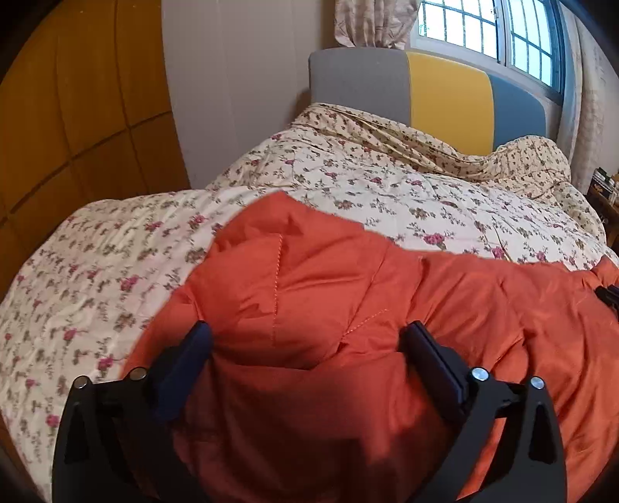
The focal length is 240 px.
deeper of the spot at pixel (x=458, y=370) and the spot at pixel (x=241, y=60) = the spot at pixel (x=241, y=60)
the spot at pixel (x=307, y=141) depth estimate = 639 mm
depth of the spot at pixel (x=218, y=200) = 332 mm
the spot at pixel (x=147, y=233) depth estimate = 294 mm
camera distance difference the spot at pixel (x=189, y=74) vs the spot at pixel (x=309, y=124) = 208 mm
